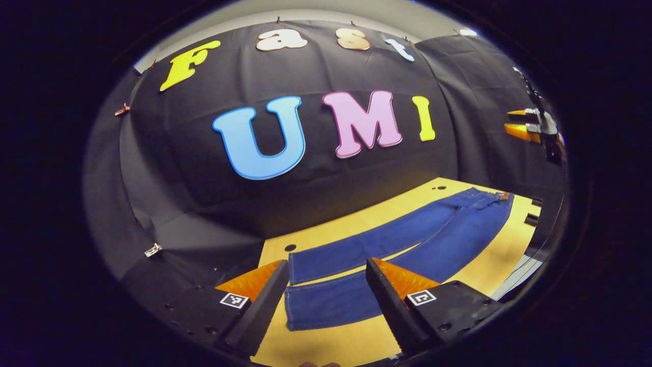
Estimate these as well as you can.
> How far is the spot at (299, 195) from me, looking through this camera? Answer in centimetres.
That's 64.3 centimetres.
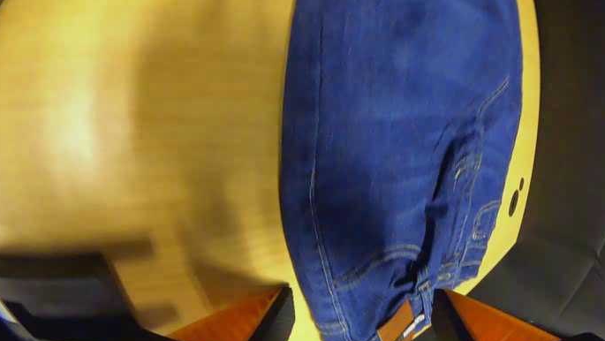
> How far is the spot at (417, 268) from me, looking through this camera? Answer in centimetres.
That's 19.6 centimetres.
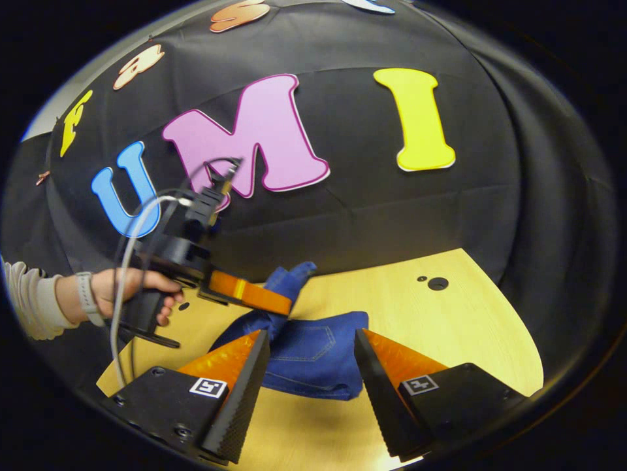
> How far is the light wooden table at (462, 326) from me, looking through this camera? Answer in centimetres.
That's 33.5 centimetres.
